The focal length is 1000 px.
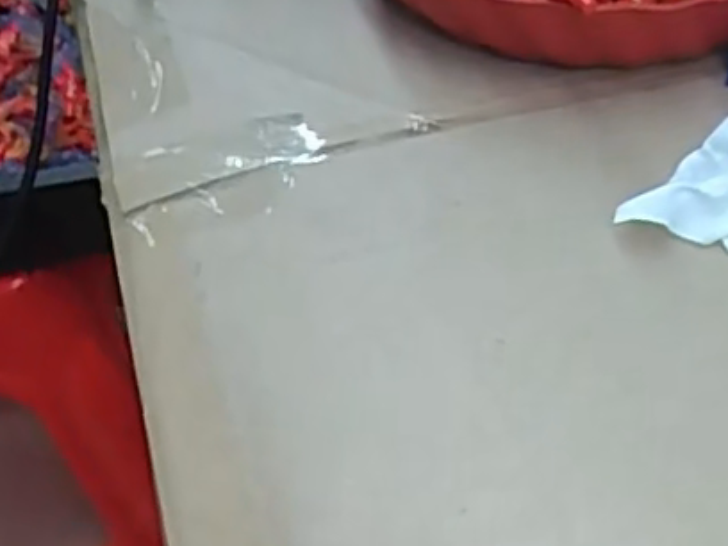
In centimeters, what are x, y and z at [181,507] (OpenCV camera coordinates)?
(-5.4, 7.1, 31.4)

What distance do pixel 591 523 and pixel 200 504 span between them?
0.384 feet

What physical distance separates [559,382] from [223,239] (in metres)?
0.14

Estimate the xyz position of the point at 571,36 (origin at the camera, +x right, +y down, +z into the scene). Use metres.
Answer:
(0.084, -0.096, 0.397)

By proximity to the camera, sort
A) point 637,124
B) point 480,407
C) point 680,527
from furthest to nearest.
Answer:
1. point 637,124
2. point 480,407
3. point 680,527

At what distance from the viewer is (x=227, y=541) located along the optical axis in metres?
0.30

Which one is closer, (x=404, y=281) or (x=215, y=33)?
(x=404, y=281)

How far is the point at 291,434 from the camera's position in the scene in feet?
1.07

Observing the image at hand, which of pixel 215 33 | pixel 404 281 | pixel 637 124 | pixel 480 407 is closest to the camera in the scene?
pixel 480 407

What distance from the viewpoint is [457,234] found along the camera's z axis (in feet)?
1.20

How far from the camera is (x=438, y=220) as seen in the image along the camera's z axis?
372mm

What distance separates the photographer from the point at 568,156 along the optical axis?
38.6cm

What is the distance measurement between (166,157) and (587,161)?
6.61 inches

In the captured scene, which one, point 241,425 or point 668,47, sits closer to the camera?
point 241,425

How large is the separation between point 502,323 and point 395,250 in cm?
5.6

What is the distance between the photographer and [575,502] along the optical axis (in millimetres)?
290

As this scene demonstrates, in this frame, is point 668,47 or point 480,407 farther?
point 668,47

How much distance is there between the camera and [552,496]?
29.2 cm

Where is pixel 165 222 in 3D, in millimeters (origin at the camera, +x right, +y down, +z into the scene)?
(-74, -19, 394)

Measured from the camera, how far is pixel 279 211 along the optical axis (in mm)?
392

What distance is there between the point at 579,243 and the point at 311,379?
0.10m

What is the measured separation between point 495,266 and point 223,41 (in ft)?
0.60

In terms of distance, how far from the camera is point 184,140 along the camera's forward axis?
0.42 meters
